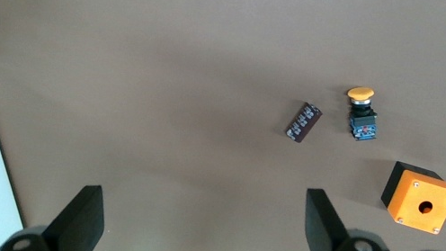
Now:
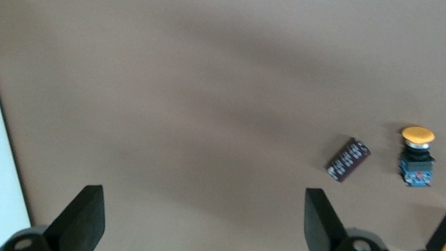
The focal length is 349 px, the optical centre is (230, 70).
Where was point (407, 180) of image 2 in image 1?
[356, 135]
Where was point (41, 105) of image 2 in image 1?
[24, 96]
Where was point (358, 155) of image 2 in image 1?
[311, 115]
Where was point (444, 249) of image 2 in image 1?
[395, 195]
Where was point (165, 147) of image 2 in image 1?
[140, 126]
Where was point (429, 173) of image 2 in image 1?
[373, 126]
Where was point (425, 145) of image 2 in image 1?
[367, 100]
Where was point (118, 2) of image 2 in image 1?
out of view
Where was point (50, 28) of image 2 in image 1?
[30, 23]
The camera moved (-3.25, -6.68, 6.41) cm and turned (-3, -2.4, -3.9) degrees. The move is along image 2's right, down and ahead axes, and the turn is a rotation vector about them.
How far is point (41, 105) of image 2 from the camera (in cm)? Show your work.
In image 1: (24, 96)
Lens distortion: small
With the camera's turn undone = (24, 96) rotated by (3, 2.4, 3.9) degrees = (43, 64)
Parallax in y = 64 - 105 = -41 px
Pixels from centre = 64 - 70 = -6 px
Depth = (focal length * move down - pixels from centre * move ahead) / parallax = (349 * (-6.68) - (-6) * 6.41) / (-41) = (-2331.32 - (-38.46)) / (-41) = -2292.86 / (-41) = 55.9 cm
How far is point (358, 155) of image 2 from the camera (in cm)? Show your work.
In image 1: (311, 115)
Lens distortion: small
With the camera's turn undone = (311, 115) rotated by (3, 2.4, 3.9) degrees = (323, 103)
Parallax in y = 103 - 155 = -52 px
Pixels from centre = 103 - 70 = 33 px
Depth = (focal length * move down - pixels from centre * move ahead) / parallax = (349 * (-6.68) - 33 * 6.41) / (-52) = (-2331.32 - 211.53) / (-52) = -2542.85 / (-52) = 48.9 cm
